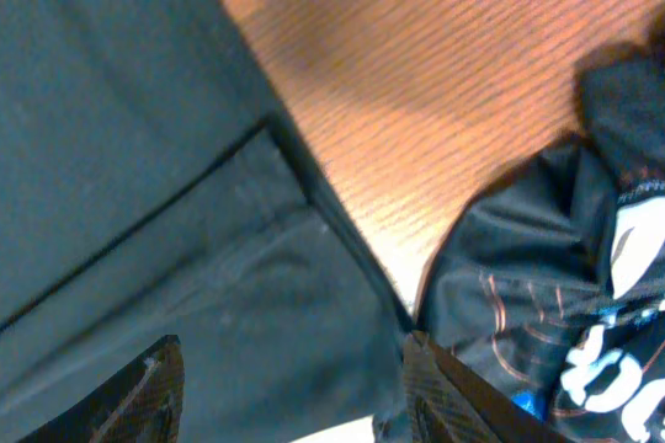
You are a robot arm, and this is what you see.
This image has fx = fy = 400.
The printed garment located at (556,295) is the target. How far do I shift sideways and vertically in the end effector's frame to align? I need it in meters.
0.121 meters right, 0.036 meters down
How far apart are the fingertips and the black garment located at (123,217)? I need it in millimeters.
153 millimeters
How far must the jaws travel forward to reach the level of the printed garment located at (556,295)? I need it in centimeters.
8.0 centimeters
